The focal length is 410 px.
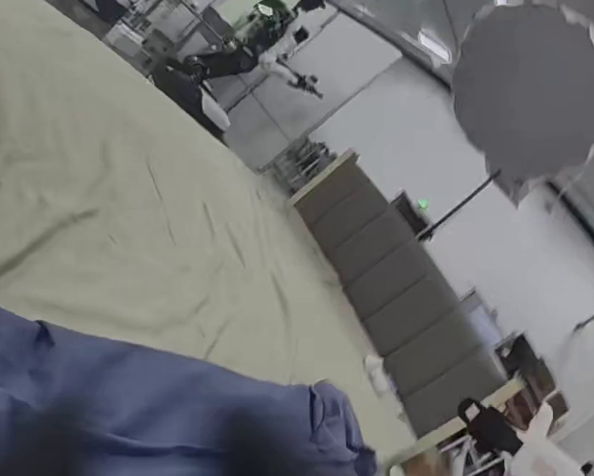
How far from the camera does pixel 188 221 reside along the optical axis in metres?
0.670

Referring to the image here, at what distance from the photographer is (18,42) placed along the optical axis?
528mm

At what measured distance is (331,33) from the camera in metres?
3.685

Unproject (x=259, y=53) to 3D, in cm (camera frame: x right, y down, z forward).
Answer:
(-21.6, -136.8, 287.4)

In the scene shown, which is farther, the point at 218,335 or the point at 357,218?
the point at 357,218

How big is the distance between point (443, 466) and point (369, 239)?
6.374ft

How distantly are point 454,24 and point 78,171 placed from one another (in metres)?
10.209

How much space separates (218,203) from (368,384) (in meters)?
0.660

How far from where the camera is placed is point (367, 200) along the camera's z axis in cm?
172.8

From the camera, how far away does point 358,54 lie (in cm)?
341.7

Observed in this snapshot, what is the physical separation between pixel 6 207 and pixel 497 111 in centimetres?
202.2

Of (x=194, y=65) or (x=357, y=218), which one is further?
(x=194, y=65)

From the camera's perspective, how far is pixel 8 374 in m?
0.201

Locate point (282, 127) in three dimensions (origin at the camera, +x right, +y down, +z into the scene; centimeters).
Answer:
(-10.1, -95.5, 353.0)

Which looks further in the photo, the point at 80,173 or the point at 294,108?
the point at 294,108

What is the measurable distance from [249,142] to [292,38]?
1.171 metres

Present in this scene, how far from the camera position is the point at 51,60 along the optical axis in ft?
1.970

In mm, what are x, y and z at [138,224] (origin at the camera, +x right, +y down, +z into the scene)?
(-207, -18, 507)

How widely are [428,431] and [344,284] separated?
644 mm

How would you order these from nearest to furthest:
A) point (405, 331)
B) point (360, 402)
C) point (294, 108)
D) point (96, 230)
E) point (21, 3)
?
point (96, 230) → point (21, 3) → point (360, 402) → point (405, 331) → point (294, 108)

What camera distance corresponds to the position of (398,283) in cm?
153.3

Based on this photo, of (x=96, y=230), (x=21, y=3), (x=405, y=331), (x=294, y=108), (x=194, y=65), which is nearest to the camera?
(x=96, y=230)

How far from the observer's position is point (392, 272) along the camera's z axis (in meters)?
1.562
